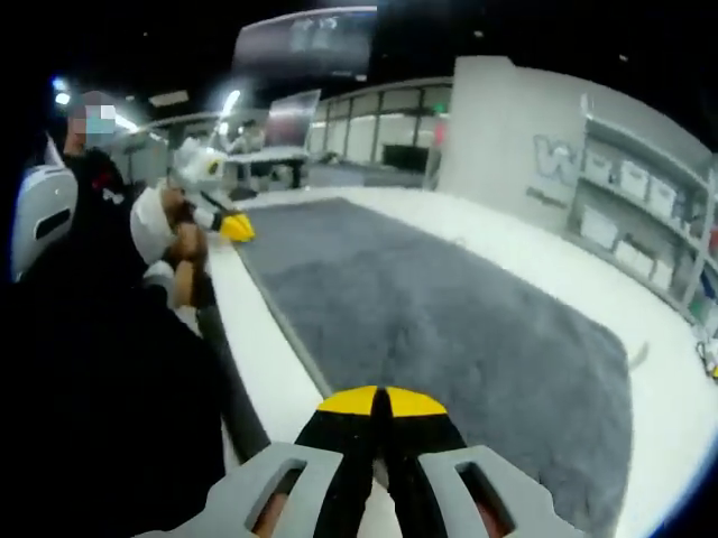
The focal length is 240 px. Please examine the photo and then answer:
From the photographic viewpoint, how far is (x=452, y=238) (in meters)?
0.47

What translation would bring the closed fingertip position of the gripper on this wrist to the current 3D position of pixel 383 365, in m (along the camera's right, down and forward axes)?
(-0.004, 0.007, 0.036)

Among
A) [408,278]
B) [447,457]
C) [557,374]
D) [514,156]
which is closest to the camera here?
[447,457]

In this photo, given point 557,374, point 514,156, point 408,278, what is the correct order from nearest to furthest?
point 557,374 → point 408,278 → point 514,156

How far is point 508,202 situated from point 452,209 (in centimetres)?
212.7

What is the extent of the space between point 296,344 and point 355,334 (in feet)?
0.16

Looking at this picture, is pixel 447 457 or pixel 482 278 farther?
pixel 482 278

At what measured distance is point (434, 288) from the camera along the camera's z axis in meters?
0.27

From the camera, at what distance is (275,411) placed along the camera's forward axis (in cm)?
12.1

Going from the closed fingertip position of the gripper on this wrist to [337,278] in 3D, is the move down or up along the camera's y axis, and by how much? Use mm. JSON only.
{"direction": "up", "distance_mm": 56}

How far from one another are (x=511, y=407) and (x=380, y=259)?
9.61 inches

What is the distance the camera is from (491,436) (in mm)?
113

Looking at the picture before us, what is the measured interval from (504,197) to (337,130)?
13.296 feet

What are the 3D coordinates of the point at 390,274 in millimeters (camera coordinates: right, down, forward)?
(22, -6, 292)

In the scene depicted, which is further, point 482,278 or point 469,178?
point 469,178

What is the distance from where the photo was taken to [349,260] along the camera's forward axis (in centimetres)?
31.1

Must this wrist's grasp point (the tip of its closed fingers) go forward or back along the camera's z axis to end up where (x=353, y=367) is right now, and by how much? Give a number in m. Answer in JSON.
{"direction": "forward", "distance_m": 0.032}

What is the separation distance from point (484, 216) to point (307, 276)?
766mm

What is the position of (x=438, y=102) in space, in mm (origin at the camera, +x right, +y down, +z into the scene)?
(1041, -2847, 2953)

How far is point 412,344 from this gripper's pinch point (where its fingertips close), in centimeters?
6.3

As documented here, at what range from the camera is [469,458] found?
51mm

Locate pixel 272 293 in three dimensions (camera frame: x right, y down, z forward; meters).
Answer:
(-0.102, 0.014, 0.226)

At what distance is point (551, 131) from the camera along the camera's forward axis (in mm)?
1687

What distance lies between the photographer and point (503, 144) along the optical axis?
212.8 centimetres

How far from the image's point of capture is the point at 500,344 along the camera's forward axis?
19.3 centimetres

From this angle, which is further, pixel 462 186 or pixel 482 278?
pixel 462 186

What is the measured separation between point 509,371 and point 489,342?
3.8 centimetres
